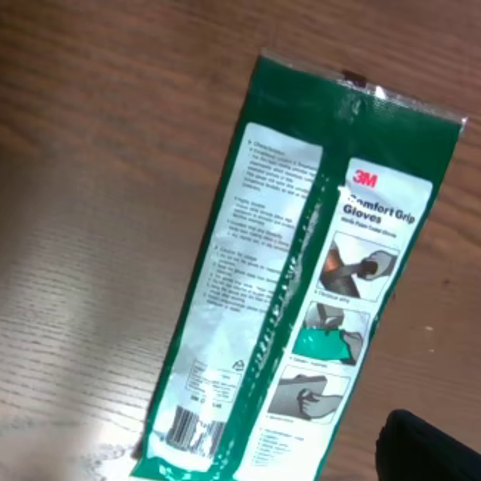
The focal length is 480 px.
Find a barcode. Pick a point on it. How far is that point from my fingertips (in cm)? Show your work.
Where the fingertips would meet: at (172, 435), depth ≈ 9.5 cm
Barcode: at (195, 434), depth ≈ 34.1 cm
Ahead = object depth − fingertip depth = 34.1 − 9.5 = 24.6 cm
Right of the fingertips ≈ 1.4 cm
Down from the fingertips ≈ 8.6 cm
Straight-line distance = √(ahead² + right² + down²) = √(24.6² + 1.4² + 8.6²) = 26.1 cm
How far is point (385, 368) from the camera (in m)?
0.35
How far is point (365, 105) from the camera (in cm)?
30.2
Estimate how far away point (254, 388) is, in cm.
33.1
